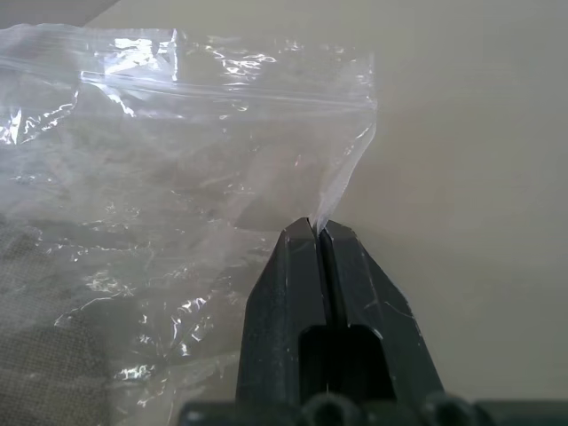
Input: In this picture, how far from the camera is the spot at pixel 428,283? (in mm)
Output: ~89 millimetres
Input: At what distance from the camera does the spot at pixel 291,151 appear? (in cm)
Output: ~11.9 centimetres
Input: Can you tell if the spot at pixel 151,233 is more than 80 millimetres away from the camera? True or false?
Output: true
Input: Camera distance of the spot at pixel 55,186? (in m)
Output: ~0.120 metres
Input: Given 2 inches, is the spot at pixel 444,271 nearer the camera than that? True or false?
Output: false
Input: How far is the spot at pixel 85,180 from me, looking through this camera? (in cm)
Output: ~12.1 centimetres
